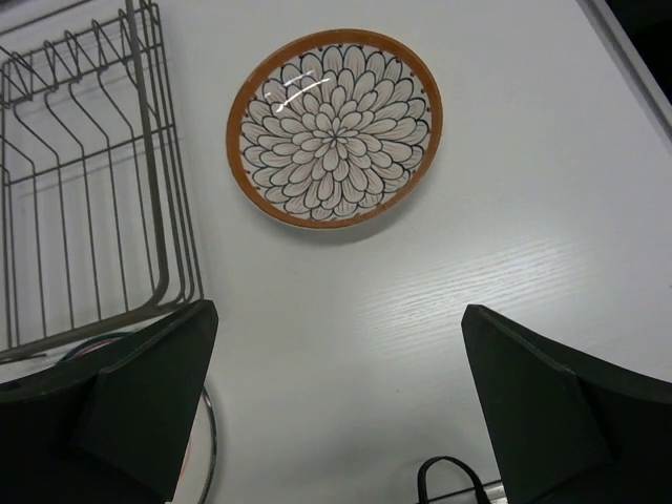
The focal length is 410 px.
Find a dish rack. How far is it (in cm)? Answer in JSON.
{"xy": [99, 259], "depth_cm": 42.2}
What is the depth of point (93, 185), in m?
0.450
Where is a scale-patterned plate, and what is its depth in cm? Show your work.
Position in the image: (337, 120)
Edges: (228, 128), (441, 128)
Size in the image = 441 − 228 = 213 px
True size ≈ 20.0 cm
Depth = focal length × true size / size in the image = 410 × 20.0 / 213 = 38.5 cm
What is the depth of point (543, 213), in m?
0.355
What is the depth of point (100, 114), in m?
0.474
